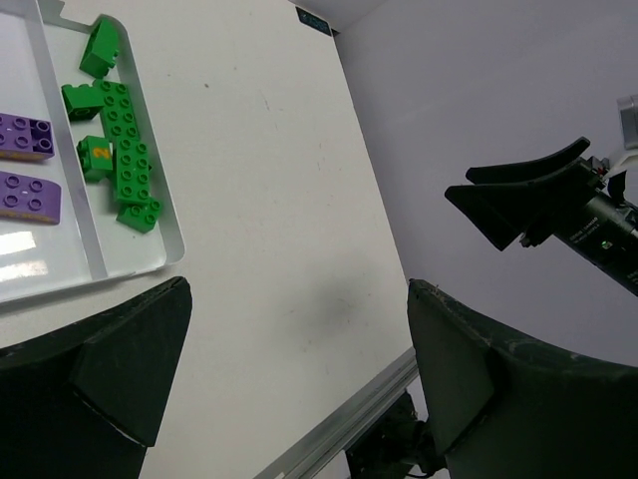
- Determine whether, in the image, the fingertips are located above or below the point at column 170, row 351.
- above
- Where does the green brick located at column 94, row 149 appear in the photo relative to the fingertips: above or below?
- above
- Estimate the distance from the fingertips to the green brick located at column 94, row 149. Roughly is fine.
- 12 inches
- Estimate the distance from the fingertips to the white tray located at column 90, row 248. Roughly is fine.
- 11 inches
